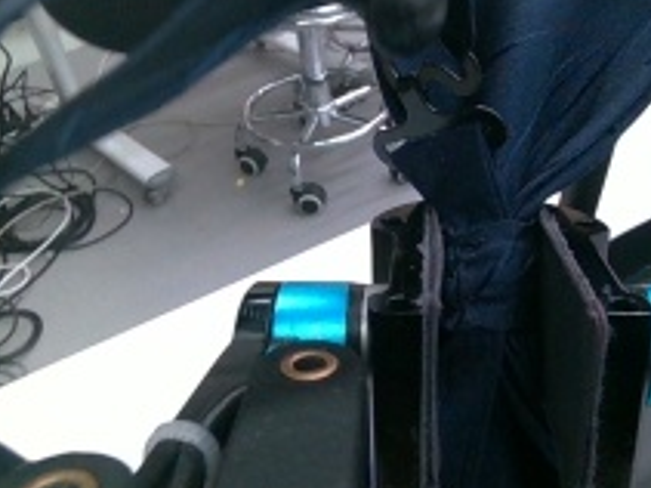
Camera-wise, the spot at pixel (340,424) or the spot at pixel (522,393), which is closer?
the spot at pixel (340,424)
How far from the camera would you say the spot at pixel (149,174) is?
153.1 cm
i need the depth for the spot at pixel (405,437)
7.9 cm
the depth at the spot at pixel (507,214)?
9.2 cm
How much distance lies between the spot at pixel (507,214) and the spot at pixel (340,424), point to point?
4.4 cm
